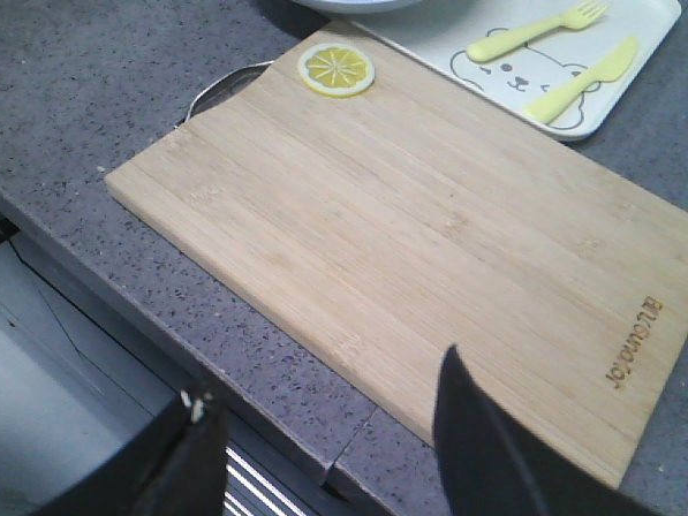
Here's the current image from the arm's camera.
How far is the tray at 432,31 from me, looking through this camera?
roughly 49.0 centimeters
If the end effector should aim straight at the tray at 432,31, what in-plane move is needed?
right 9.4 centimeters, then up 8.5 centimeters
